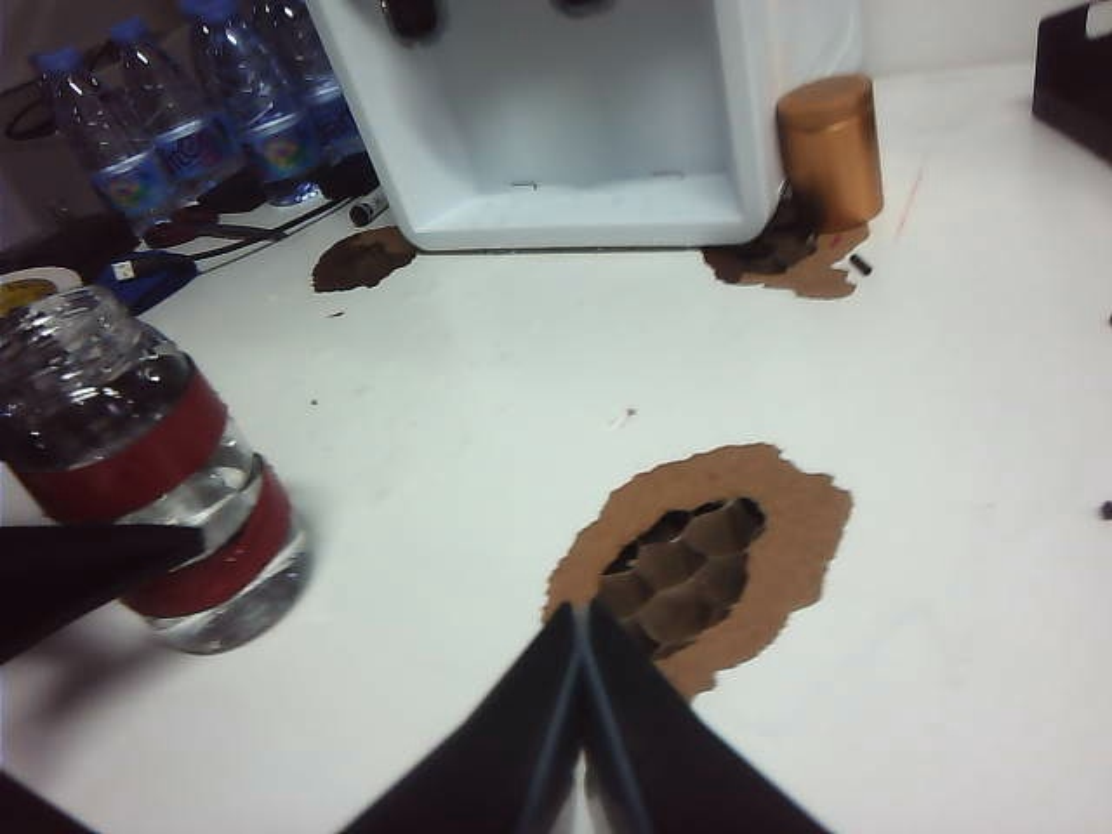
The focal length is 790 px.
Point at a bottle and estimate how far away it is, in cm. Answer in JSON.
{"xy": [117, 435], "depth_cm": 24.3}
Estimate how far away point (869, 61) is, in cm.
57.2
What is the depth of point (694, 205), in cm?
44.0
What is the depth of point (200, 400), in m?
0.27
